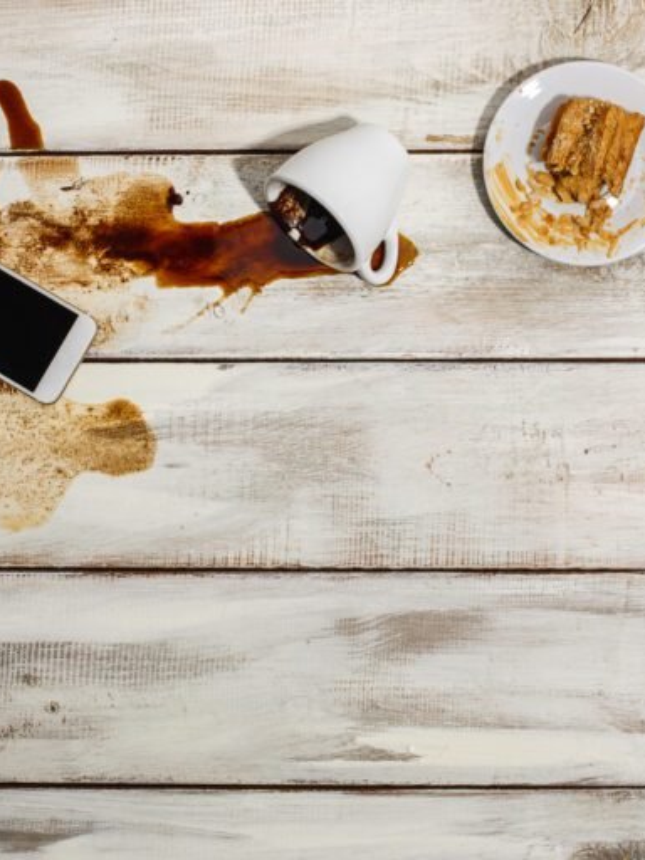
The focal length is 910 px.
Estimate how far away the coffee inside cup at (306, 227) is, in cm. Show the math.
Edge pixels: (276, 196), (352, 262)
True span ≈ 9.6 cm
Span in pixels = √((352 − 276)² + (262 − 196)²) = 101 px
Distance from the camera = focal length × true span / span in pixels = 910 × 9.6 / 101 = 86.5 cm
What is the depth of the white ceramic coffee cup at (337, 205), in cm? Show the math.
Edge pixels: (369, 124), (369, 284)
True span ≈ 14.4 cm
Span in pixels = 284 − 124 = 160 px
Distance from the camera = focal length × true span / span in pixels = 910 × 14.4 / 160 = 81.9 cm
